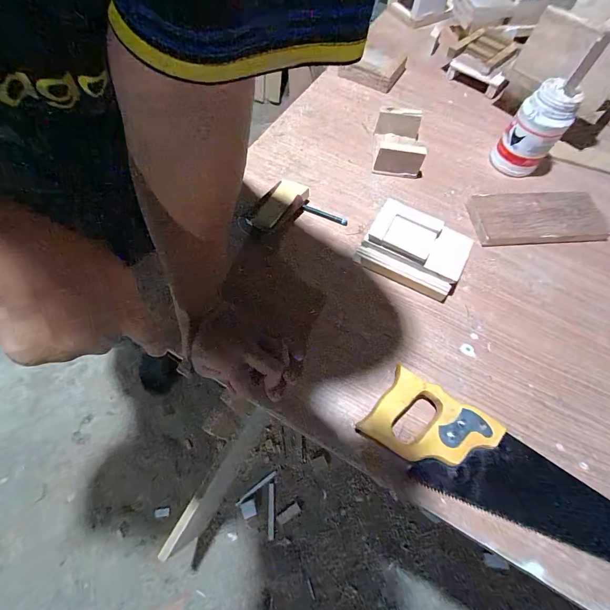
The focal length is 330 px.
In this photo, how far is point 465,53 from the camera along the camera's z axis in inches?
26.75

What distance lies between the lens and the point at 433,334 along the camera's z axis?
45.4 cm

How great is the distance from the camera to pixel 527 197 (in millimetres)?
537

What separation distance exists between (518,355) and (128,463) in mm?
1107

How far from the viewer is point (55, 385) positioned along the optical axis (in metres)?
1.10

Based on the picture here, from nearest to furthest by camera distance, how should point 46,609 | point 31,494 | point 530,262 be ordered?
point 530,262 < point 46,609 < point 31,494

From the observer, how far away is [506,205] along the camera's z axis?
0.53 m

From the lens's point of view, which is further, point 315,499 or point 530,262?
point 315,499

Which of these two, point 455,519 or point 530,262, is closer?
point 455,519

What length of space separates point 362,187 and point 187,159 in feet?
1.23

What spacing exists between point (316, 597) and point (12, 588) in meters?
0.81

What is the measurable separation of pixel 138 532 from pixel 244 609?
0.36 meters

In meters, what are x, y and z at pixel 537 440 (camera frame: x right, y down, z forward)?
(0.278, 0.163, 0.395)

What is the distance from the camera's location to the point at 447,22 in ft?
2.52

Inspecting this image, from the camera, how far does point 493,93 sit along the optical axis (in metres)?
0.66

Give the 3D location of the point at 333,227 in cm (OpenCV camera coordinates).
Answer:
(4.5, -12.3, 52.6)

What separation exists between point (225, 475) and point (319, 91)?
105.8 cm

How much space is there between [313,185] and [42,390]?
3.719ft

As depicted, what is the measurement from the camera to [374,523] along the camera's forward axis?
3.202ft

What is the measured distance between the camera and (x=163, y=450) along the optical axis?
3.444ft

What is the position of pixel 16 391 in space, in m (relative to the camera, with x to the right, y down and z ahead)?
(-0.945, 0.283, 1.083)

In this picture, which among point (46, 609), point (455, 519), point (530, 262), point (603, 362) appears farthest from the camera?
point (46, 609)

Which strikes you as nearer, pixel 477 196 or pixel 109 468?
pixel 477 196
